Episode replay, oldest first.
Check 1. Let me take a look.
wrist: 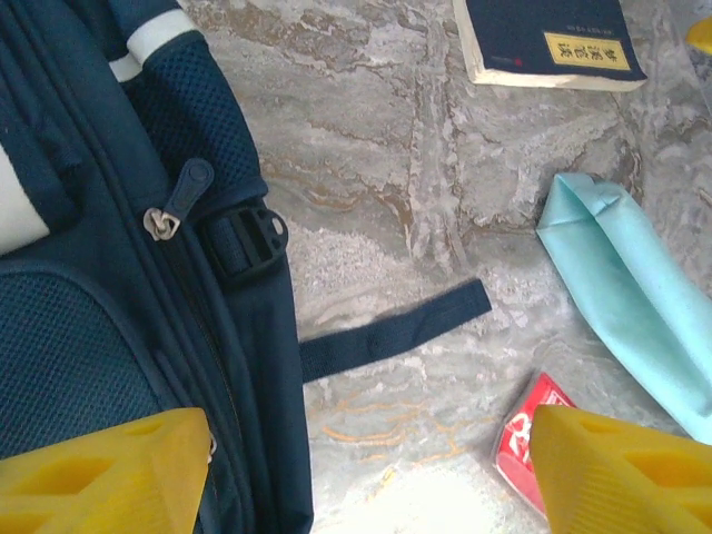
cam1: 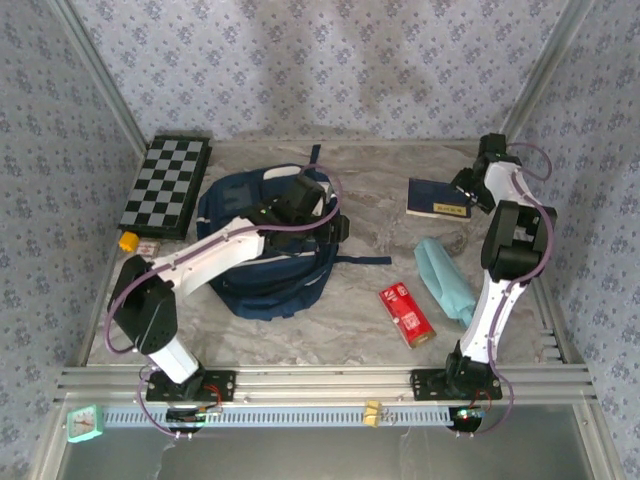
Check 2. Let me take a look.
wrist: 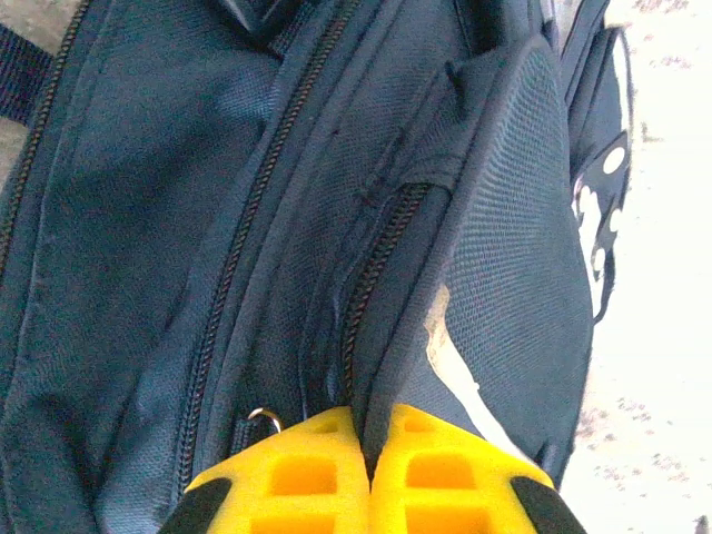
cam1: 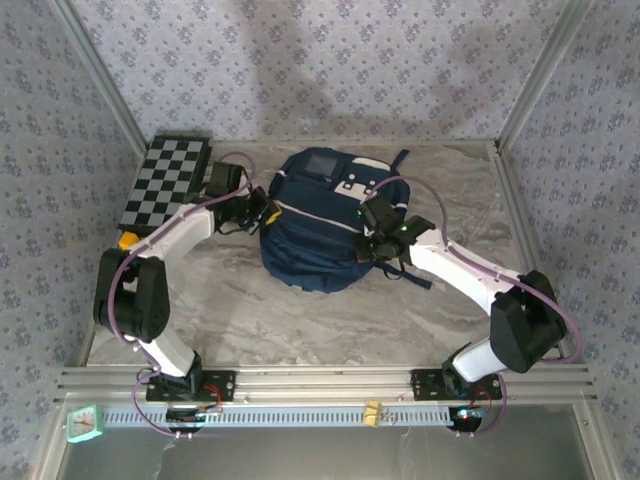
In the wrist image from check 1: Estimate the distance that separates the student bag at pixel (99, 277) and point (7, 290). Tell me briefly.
Between the student bag at pixel (99, 277) and point (7, 290), the distance is 29 millimeters.

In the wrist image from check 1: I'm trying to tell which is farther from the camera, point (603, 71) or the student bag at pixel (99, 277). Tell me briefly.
Of point (603, 71) and the student bag at pixel (99, 277), the camera is farther from point (603, 71).

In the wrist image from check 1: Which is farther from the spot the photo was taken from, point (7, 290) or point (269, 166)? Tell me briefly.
Between point (269, 166) and point (7, 290), the one that lies farther from the camera is point (269, 166).

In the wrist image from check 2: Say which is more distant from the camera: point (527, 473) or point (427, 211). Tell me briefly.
Of point (527, 473) and point (427, 211), the one sitting further away is point (427, 211).

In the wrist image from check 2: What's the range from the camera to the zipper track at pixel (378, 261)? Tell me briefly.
The camera is separated from the zipper track at pixel (378, 261) by 85 millimeters.

